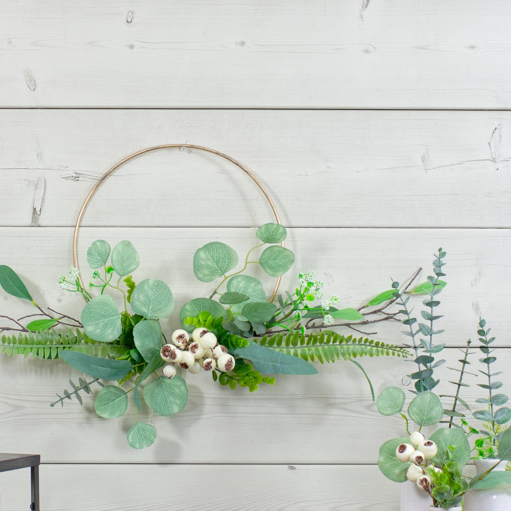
How much is the width of the gold metal hoop? [centimeters] Answer in JSON.
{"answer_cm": 23}
